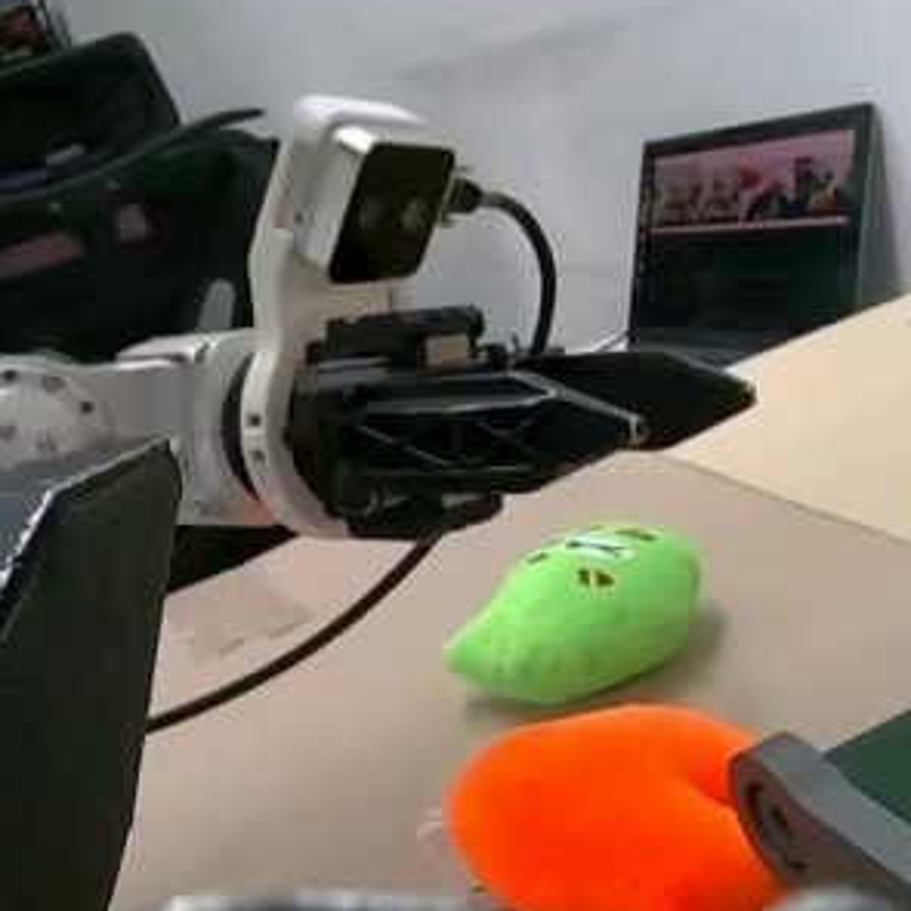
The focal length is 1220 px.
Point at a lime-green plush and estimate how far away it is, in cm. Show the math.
Location: (582, 606)
Edge pixels: (445, 662), (703, 568)
Size in pixels = sqrt((703 - 445)**2 + (662 - 568)**2) = 275 px
Actual size ~ 11.0 cm
Depth = focal length * actual size / size in pixels = 1220 * 11.0 / 275 = 48.8 cm
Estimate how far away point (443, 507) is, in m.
0.338
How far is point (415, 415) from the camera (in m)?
0.317
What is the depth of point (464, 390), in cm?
31.9
